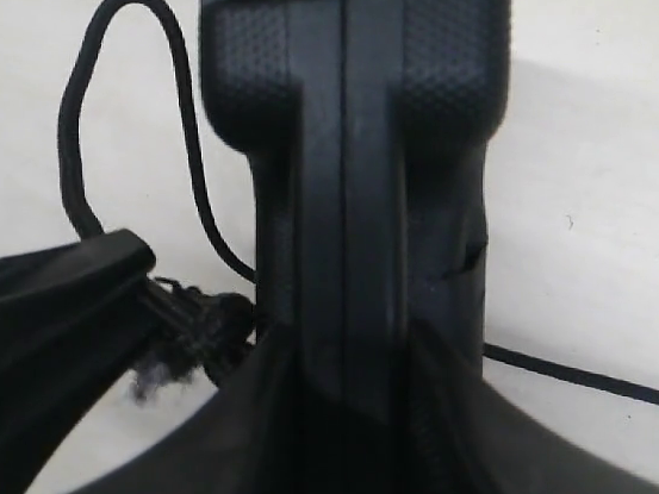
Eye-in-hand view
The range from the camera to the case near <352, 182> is 10.2 cm.
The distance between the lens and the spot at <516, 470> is 6.5 cm.
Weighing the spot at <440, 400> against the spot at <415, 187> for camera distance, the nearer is the spot at <440, 400>.
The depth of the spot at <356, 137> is 10.2 cm.
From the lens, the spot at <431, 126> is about 10.4 cm away.
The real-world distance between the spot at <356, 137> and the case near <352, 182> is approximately 0.8 cm.
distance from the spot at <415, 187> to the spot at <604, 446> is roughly 23.8 cm
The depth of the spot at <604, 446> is 29.8 cm.
